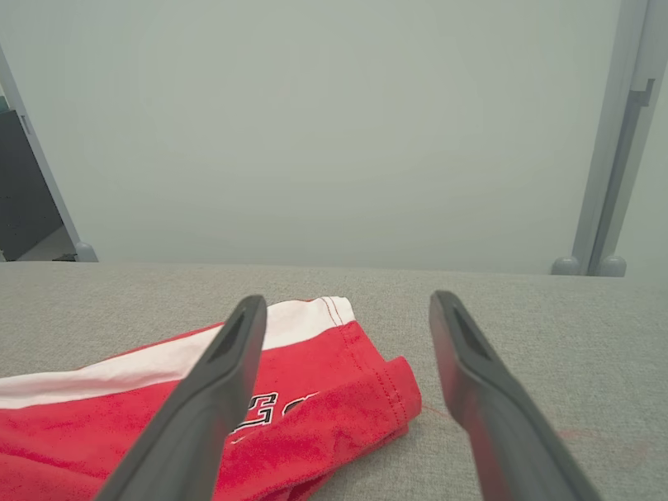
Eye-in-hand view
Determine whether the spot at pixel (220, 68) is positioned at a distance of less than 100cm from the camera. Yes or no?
Yes.
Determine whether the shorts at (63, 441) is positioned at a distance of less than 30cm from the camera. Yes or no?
Yes.
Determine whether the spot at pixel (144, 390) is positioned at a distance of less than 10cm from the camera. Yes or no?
No.
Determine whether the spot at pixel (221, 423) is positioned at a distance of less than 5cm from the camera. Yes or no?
No.
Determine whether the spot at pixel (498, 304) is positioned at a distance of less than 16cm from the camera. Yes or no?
No.
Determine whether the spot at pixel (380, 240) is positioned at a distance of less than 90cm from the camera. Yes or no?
Yes.
